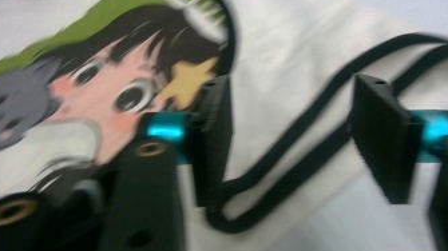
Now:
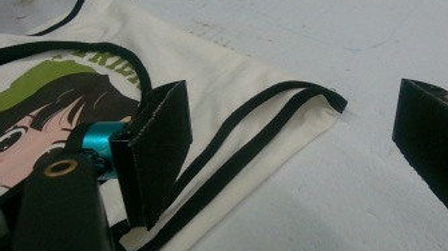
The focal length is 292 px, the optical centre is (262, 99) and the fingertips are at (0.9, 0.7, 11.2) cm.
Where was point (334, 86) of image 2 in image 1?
out of view
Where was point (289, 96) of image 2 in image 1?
[419, 52]
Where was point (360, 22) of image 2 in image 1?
out of view
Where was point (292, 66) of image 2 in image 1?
[408, 14]
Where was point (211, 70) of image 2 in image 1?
[309, 11]
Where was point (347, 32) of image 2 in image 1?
out of view
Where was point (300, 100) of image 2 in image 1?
[433, 59]
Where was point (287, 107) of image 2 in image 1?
[416, 65]
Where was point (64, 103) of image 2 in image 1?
[142, 36]
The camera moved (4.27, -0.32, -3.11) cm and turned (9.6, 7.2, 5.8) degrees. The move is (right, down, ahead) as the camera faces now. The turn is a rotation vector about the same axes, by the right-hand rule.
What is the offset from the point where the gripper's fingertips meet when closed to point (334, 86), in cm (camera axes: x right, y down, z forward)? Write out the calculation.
In image 1: out of view, so can't triangulate
Estimated depth ≈ 22.0 cm
Right of the camera = (x - centre x) · depth / focal length = (334 - 262) · 22.0 / 292 = 5.4 cm
Down from the camera = (y - centre y) · depth / focal length = (86 - 99) · 22.0 / 292 = -1.0 cm
From the fingertips = (right, down, depth) - fingertips = (5.4, -1.0, 22.0) - (0.9, 0.7, 11.2) = (4.5, -1.7, 10.8) cm
Between the fingers? no
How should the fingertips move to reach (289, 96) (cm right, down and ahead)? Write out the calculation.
In image 1: (419, 52)
Lens distortion: small
Without the rotation = (419, 52) rotated by (-9.6, -7.2, -5.8) degrees = (370, 90)
Disparity in x = 370 - 289 = 81 px
Pixels from centre = 370 - 262 = 108 px
Depth = (focal length · move right - pixels from centre · move ahead) / disparity = (292 · 4.27 - 108 · (-3.11)) / 81 = (1246.84 - (-335.88)) / 81 = 1582.72 / 81 = 19.5 cm
Right of the camera = (x - centre x) · depth / focal length = (289 - 262) · 19.5 / 292 = 1.8 cm
Down from the camera = (y - centre y) · depth / focal length = (96 - 99) · 19.5 / 292 = -0.2 cm
From the fingertips = (right, down, depth) - fingertips = (1.8, -0.2, 19.5) - (0.9, 0.7, 11.2) = (0.9, -0.9, 8.3) cm
Between the fingers? no
